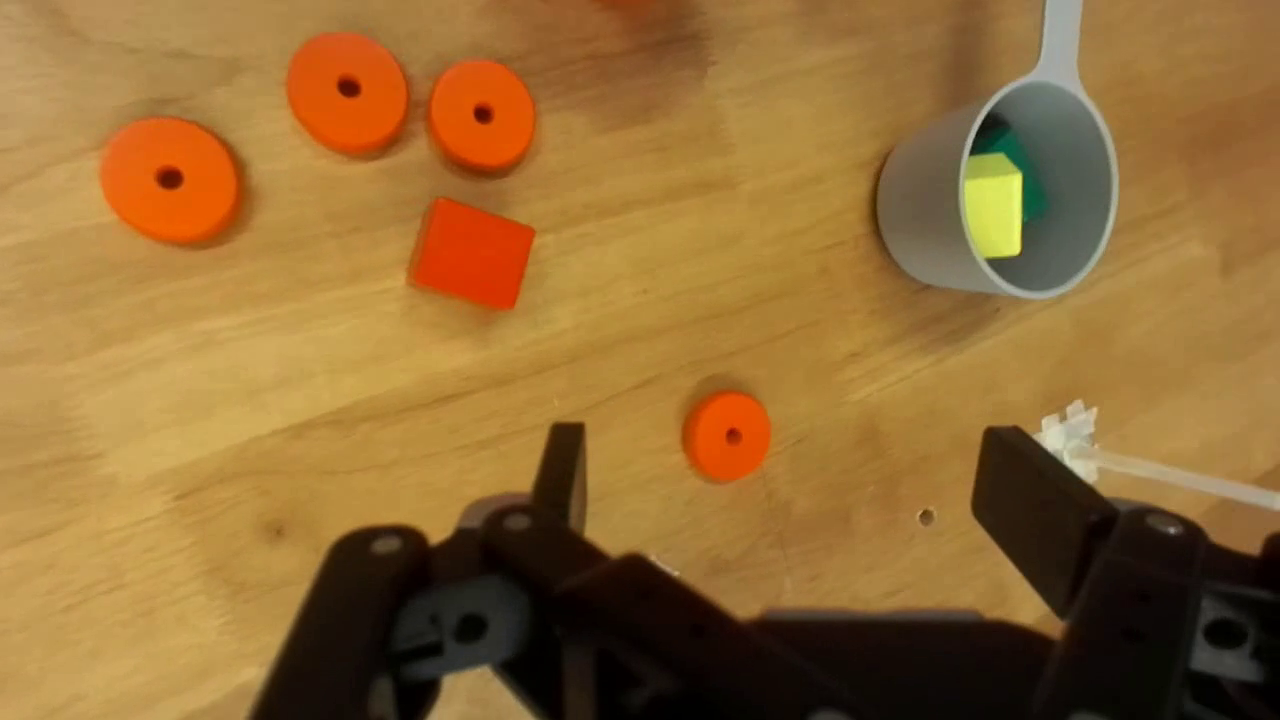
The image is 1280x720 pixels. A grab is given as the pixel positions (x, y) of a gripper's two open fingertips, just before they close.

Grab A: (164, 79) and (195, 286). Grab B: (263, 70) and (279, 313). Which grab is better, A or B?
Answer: A

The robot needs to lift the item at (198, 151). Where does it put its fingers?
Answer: [[109, 258], [244, 114]]

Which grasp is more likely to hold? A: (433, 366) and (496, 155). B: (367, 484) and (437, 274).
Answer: A

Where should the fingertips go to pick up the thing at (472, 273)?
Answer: [[383, 234], [538, 283]]

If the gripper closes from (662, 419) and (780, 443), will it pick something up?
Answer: Yes

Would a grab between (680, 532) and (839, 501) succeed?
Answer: No

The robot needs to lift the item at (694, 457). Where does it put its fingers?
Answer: [[700, 499], [744, 367]]

